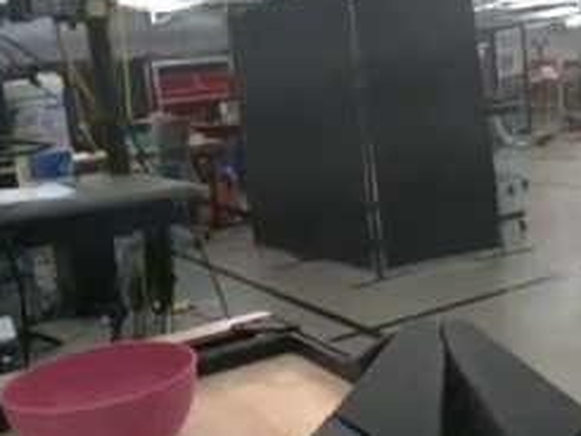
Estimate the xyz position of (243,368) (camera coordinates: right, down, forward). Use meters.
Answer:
(-0.047, 0.155, 0.806)

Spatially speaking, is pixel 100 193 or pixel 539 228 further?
pixel 539 228

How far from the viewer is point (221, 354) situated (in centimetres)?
82.1

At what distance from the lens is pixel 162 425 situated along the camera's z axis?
23.72 inches

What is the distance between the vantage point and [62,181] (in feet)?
4.910

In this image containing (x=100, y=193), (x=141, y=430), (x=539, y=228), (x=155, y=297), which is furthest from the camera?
(x=539, y=228)

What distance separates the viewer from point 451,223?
13.722 feet

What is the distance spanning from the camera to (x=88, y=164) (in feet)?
5.702

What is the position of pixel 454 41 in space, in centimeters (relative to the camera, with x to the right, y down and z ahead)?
(88.2, -94.7, 407.1)

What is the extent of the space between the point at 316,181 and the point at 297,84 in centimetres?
55.0

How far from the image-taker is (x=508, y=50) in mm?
5270

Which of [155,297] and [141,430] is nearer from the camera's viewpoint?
[141,430]

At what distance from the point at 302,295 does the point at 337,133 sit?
0.875 m

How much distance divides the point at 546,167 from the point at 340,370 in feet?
16.059

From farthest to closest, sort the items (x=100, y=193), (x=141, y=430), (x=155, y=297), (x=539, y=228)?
1. (x=539, y=228)
2. (x=155, y=297)
3. (x=100, y=193)
4. (x=141, y=430)

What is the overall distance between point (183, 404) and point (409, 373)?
557 mm

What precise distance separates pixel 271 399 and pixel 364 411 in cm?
65.6

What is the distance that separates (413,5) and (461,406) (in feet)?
13.507

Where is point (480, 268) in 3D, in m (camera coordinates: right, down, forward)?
(1.014, 0.271, 4.037)

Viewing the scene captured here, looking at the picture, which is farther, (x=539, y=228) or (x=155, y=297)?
(x=539, y=228)

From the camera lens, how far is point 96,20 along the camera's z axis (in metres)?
1.824

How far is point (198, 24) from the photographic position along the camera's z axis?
193.34 inches

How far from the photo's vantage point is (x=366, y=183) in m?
4.002
